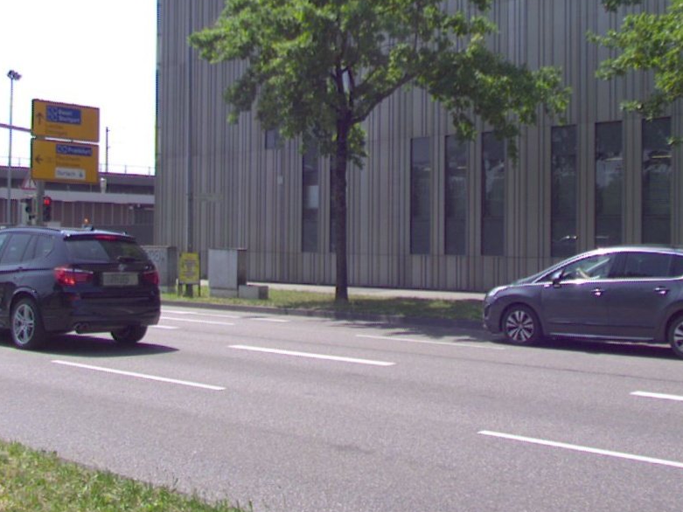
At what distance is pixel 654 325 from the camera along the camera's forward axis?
1251cm

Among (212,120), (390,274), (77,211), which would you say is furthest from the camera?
(77,211)

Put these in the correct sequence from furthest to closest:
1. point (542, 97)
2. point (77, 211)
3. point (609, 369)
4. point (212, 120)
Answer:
point (77, 211)
point (212, 120)
point (542, 97)
point (609, 369)

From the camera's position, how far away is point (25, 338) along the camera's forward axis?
11.6 meters

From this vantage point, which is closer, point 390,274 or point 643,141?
point 643,141

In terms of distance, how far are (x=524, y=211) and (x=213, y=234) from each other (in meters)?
13.4

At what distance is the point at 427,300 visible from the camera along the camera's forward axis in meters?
23.5

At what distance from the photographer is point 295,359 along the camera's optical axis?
11452 millimetres

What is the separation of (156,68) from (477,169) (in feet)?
52.6

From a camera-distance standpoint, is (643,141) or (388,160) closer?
(643,141)

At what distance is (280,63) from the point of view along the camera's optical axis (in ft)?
69.3

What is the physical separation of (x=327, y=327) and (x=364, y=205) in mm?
12401

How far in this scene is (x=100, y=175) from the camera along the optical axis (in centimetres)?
3218

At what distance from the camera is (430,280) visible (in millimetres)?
27575

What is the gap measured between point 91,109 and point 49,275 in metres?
19.6

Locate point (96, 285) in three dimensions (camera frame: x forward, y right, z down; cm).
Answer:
(1157, -327, 38)

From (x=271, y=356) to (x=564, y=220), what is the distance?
1513cm

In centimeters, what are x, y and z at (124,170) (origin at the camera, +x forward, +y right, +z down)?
(7474, -1880, -721)

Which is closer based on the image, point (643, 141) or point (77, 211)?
point (643, 141)

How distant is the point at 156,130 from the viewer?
36104mm

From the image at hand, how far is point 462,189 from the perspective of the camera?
27.0 metres

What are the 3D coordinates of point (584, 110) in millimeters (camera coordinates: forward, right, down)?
(24246, 6736, -3925)

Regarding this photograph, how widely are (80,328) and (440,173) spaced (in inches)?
694
